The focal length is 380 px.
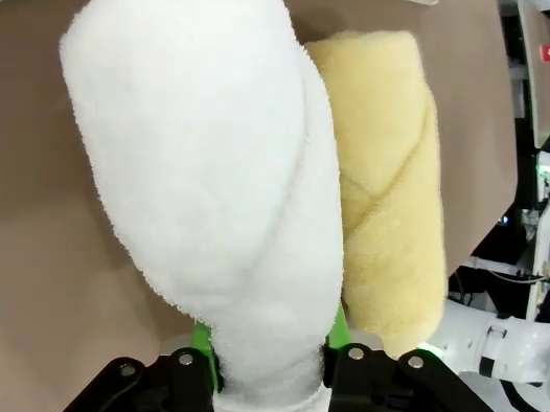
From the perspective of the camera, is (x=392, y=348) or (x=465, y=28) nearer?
(x=392, y=348)

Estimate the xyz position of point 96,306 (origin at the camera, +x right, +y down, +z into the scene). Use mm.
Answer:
(-88, 50, 169)

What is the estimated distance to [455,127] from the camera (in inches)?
15.73

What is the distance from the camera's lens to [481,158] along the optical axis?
1.530 feet

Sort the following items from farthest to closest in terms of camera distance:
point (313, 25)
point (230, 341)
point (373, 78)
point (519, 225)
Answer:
1. point (519, 225)
2. point (313, 25)
3. point (373, 78)
4. point (230, 341)

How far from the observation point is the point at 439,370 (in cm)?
9.7

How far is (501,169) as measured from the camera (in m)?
0.532

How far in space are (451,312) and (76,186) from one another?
638 millimetres

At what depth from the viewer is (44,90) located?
14.3cm

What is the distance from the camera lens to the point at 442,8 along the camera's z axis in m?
0.372

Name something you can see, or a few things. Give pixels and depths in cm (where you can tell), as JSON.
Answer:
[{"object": "pale yellow towel", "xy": [387, 180], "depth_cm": 21.2}, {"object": "white towel", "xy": [208, 169]}]

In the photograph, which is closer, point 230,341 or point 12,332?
point 230,341

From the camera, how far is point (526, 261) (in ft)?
4.796

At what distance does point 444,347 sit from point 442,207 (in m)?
0.324

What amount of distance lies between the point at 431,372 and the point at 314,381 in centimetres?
4.5

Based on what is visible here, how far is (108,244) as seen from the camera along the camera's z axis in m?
0.172

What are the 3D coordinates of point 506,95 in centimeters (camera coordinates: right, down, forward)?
(39.5, -18.7, 54.3)

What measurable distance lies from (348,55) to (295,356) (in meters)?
0.155
